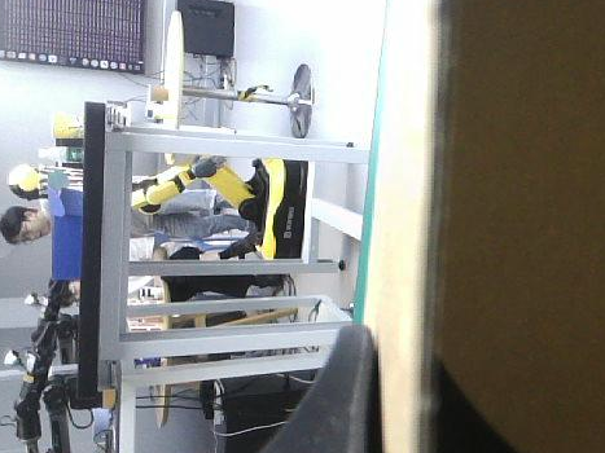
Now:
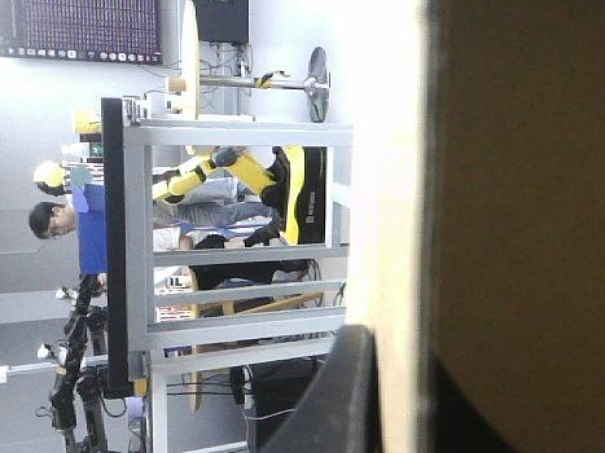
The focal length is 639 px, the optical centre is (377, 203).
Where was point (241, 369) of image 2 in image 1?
[212, 383]
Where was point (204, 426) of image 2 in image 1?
[170, 442]
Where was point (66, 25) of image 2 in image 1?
[49, 29]
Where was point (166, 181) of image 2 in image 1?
[143, 190]
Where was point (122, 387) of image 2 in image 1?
[90, 397]
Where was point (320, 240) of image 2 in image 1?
[297, 255]
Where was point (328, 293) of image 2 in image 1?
[303, 309]
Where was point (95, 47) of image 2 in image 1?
[76, 53]
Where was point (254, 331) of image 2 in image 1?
[227, 345]
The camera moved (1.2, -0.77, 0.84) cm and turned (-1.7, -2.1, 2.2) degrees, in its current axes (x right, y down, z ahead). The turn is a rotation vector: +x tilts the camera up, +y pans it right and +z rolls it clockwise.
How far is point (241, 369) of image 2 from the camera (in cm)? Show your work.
Same point in image 1: (212, 383)
Lens distortion: small
With the camera's turn undone = (212, 383) rotated by (1.7, 2.1, -2.2) degrees = (244, 367)
Parallax in x = 244 − 241 = 3 px, too small to triangulate
Depth ≈ 268.4 cm
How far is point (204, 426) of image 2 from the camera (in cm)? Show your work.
Same point in image 1: (170, 442)
Lens distortion: small
With the camera's turn undone = (170, 442) rotated by (1.7, 2.1, -2.2) degrees = (206, 425)
Parallax in x = 206 − 204 = 2 px, too small to triangulate
Depth ≈ 313.0 cm
